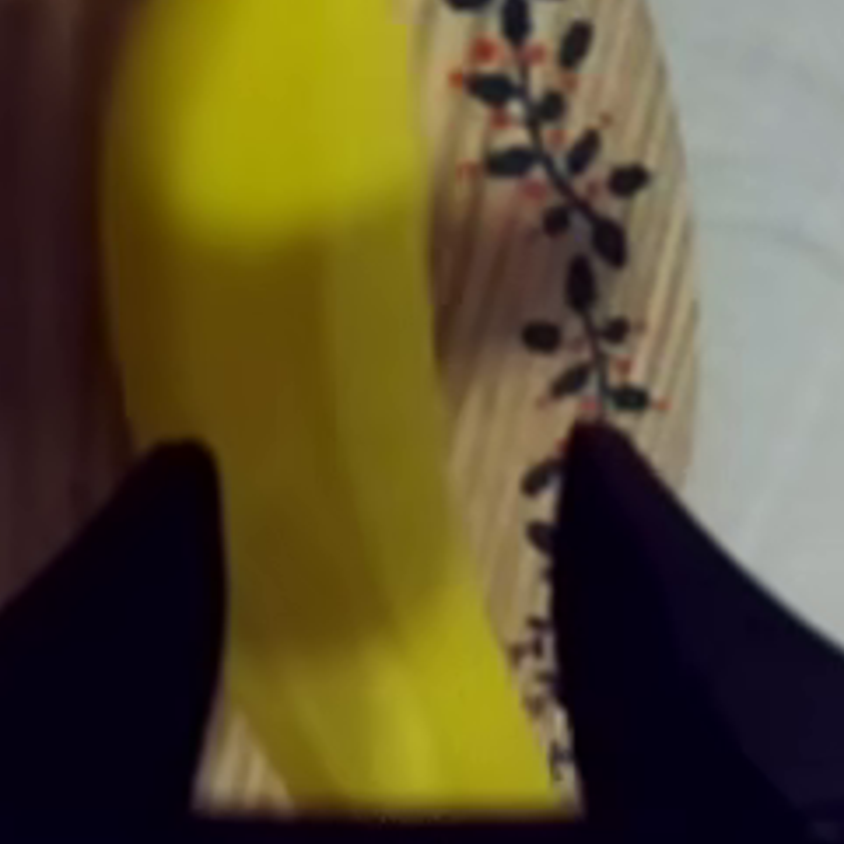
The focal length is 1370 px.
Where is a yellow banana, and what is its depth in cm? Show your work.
Location: (264, 131)
Opposite edges: (123, 392), (433, 333)
Size in pixels = sqrt((433 - 123)^2 + (392 - 333)^2) = 316 px
True size: about 3.8 cm
Distance = focal length * true size / size in pixels = 1370 * 3.8 / 316 = 16.5 cm
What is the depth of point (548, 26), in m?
0.183
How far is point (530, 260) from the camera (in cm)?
19.1
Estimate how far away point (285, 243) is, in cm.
15.3
